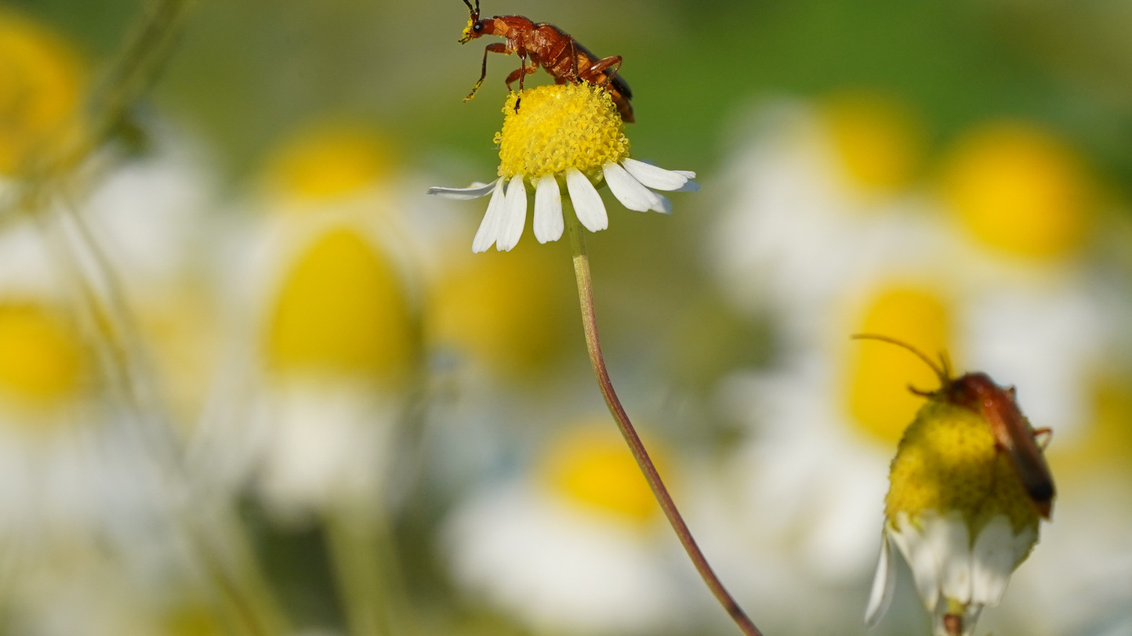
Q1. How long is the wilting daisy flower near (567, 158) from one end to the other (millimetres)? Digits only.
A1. 12

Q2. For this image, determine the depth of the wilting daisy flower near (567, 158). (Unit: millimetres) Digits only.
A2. 95

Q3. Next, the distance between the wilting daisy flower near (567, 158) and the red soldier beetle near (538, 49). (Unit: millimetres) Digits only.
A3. 10

